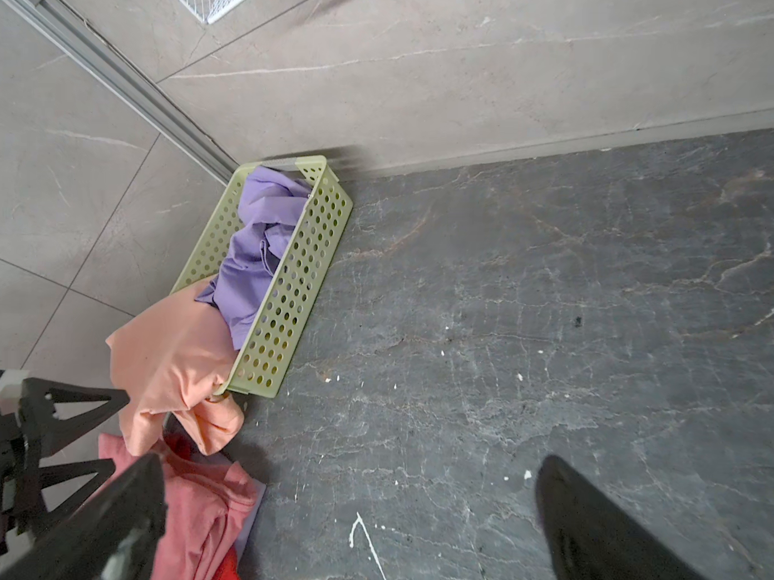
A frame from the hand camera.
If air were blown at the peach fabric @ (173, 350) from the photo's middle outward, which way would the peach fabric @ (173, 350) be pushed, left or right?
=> left
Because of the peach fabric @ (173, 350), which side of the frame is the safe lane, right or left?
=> right
